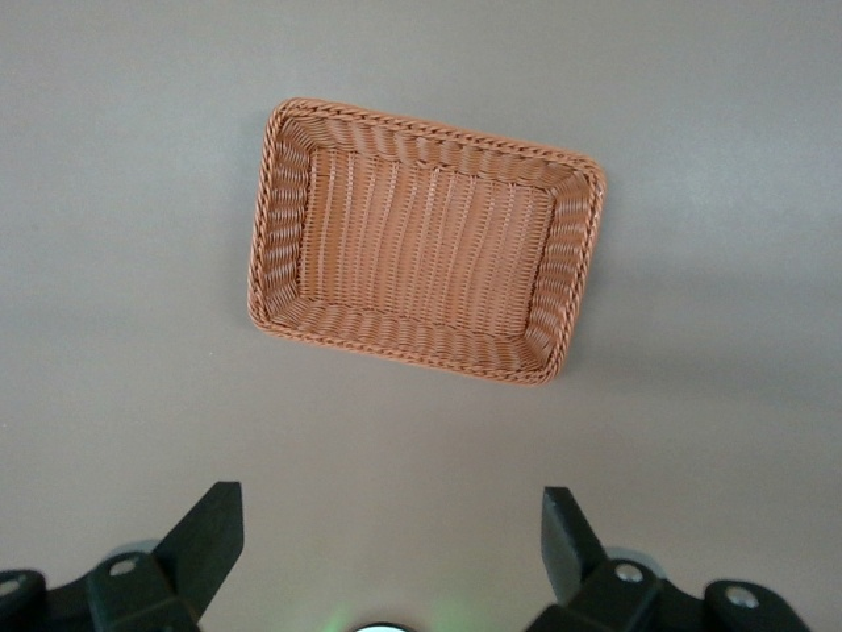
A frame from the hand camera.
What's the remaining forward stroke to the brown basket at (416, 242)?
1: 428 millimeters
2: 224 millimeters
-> 1
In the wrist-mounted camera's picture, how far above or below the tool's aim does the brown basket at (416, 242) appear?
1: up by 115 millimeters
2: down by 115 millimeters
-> 1
